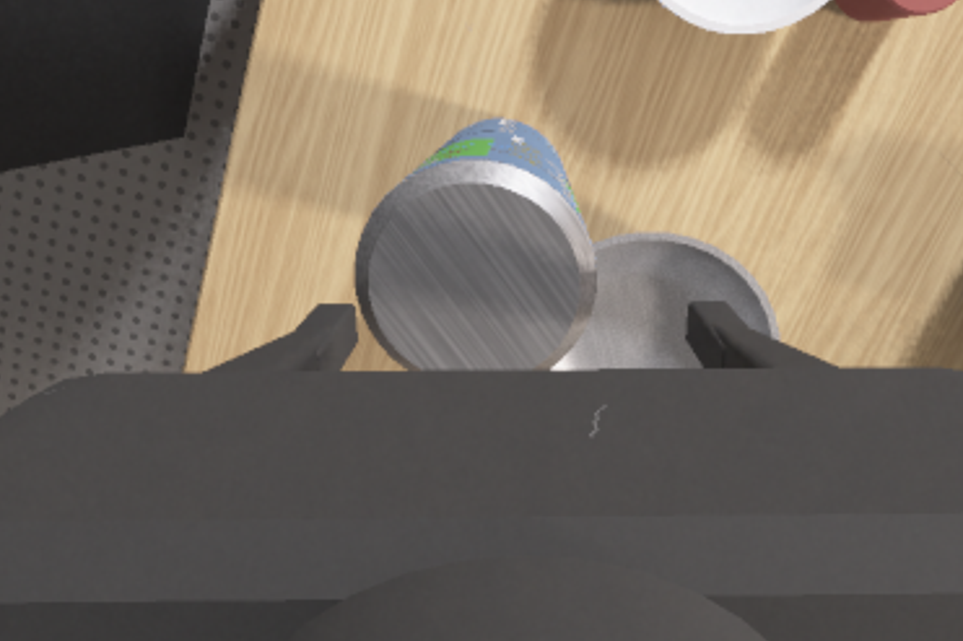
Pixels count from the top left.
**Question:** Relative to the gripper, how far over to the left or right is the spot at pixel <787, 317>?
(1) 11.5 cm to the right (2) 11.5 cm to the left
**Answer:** 1

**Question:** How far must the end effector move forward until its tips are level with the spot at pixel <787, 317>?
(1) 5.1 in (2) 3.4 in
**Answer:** 1

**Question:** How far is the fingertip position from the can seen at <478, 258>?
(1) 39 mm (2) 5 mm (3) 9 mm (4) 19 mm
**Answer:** 4

